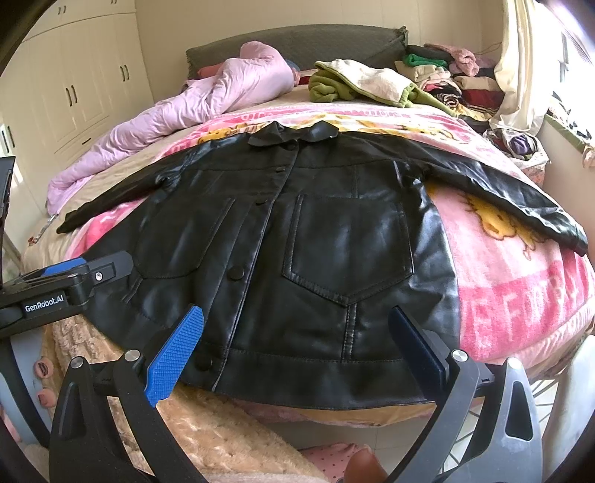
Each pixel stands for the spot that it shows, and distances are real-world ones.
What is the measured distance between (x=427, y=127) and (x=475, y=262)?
556mm

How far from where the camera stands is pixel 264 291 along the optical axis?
211mm

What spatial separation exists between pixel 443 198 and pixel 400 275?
17.5cm

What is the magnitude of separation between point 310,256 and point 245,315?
0.086m

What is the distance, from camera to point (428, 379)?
0.064 m

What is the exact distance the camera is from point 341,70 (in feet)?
2.651

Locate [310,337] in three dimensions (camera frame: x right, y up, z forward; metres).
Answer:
(0.012, -0.078, 0.179)

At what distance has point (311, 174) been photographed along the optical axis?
35.7cm

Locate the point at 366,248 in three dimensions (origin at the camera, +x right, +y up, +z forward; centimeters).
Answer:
(7.3, -0.5, 22.8)

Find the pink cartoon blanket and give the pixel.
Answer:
[521, 282]

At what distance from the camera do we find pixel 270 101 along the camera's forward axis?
1018 millimetres

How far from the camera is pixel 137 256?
0.789 feet

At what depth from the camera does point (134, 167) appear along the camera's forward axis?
60.1 cm

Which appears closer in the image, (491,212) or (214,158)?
(491,212)

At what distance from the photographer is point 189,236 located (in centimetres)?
26.2

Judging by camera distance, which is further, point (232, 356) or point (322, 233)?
point (322, 233)

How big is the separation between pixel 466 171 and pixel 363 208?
0.739 feet

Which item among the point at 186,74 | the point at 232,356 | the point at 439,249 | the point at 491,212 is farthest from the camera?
the point at 186,74
